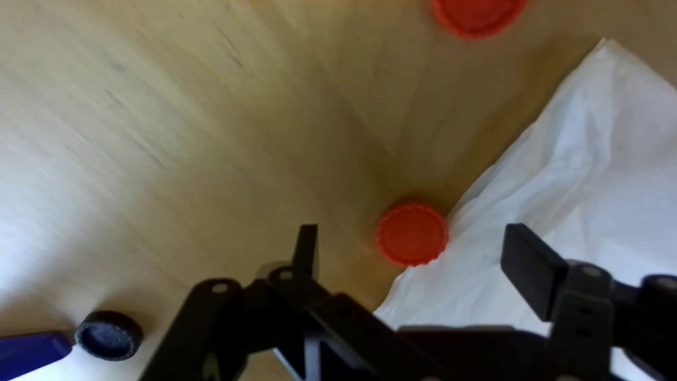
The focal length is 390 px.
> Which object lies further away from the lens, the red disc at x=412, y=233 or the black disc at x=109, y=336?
the black disc
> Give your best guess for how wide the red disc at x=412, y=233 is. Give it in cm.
approx. 3.3 cm
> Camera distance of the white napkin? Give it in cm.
approx. 16.8 cm
